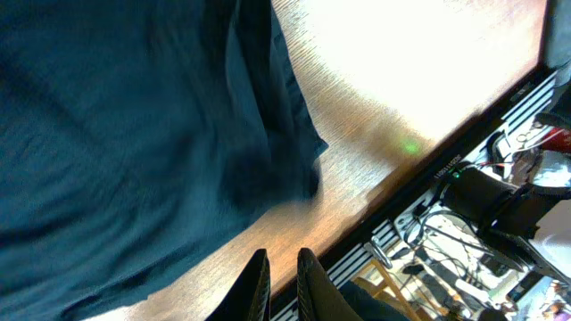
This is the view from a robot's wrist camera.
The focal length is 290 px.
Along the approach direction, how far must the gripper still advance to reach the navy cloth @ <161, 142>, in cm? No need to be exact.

Roughly 12 centimeters.

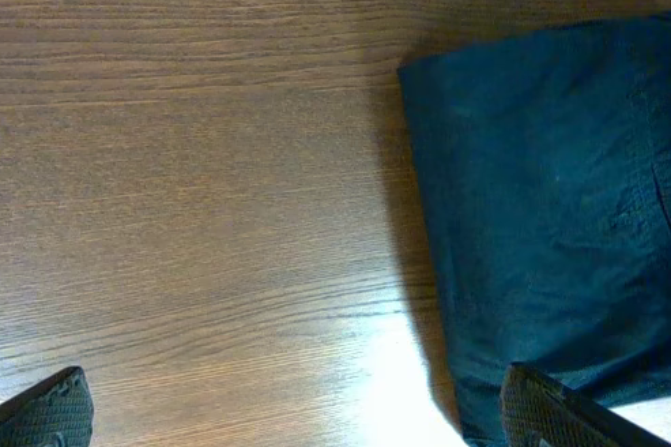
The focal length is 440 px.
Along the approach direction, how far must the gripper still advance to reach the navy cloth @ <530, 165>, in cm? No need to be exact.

Roughly 21 centimeters.

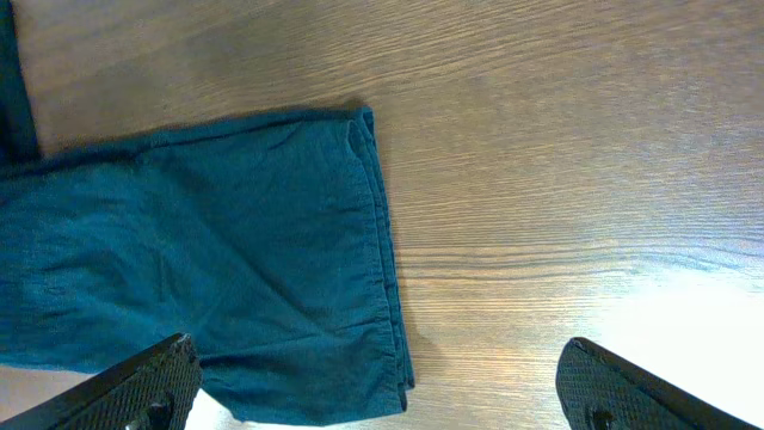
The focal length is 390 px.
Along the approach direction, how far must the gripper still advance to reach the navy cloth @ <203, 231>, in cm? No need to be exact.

Roughly 30 centimeters.

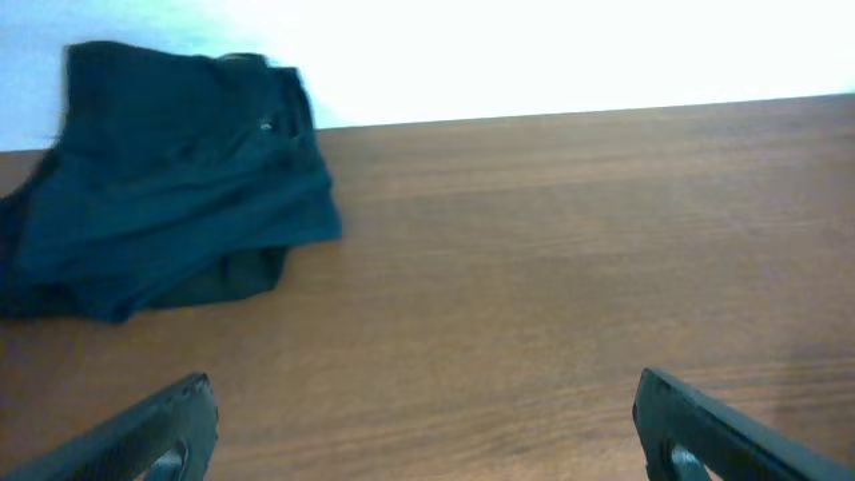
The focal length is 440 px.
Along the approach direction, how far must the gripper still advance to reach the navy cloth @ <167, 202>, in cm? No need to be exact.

Roughly 26 centimeters.

